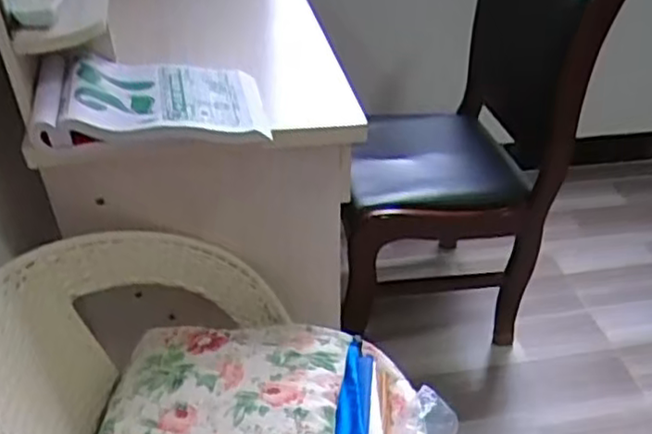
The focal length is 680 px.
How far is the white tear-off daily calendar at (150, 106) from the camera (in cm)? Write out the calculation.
Edges: (33, 100), (262, 101)
True size ≈ 29.5 cm
Size in the image = √((262 - 33)² + (101 - 100)²) = 229 px
Depth = focal length × true size / size in the image = 680 × 29.5 / 229 = 87.6 cm
